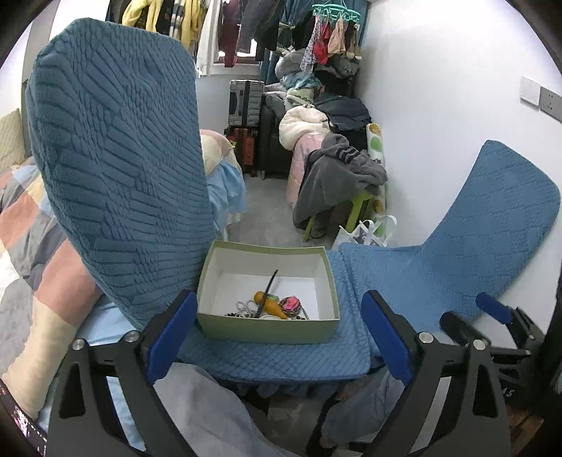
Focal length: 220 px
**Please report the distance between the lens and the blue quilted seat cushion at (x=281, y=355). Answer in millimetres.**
368

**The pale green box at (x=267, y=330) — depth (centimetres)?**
34.3

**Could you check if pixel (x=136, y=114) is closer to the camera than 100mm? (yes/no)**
no

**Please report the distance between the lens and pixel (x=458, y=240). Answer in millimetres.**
520

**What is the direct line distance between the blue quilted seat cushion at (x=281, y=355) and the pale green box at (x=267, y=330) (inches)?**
3.0

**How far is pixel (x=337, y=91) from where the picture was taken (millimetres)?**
1328

